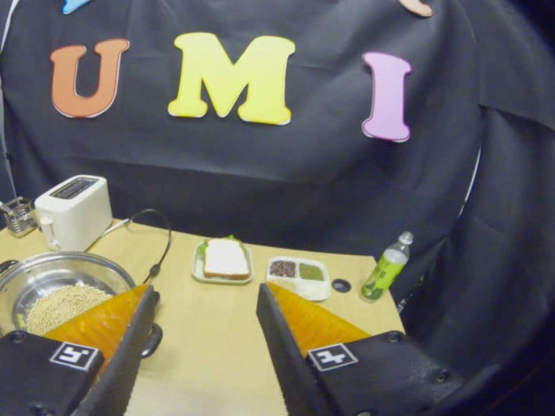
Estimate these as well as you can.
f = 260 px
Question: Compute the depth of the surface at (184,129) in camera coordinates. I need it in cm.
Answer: Its depth is about 66.5 cm.

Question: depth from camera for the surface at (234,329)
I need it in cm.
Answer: It's 45.3 cm away.

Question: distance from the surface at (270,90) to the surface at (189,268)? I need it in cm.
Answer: I'd say 58.6 cm.

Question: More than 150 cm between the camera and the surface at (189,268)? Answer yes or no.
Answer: no

